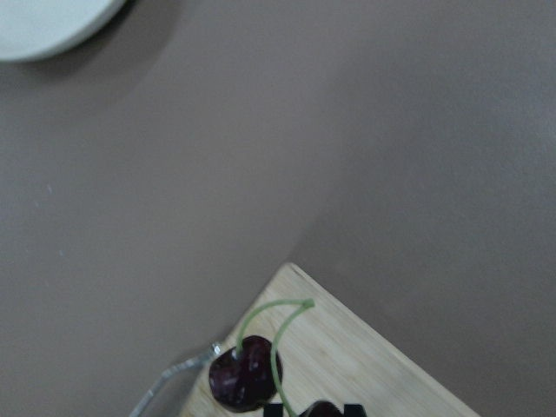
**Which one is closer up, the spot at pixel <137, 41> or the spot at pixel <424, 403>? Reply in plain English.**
The spot at pixel <424, 403> is closer.

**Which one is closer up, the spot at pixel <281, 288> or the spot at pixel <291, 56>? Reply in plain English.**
The spot at pixel <281, 288> is closer.

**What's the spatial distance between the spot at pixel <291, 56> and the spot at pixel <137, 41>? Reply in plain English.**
Best guess: 11.8 cm.

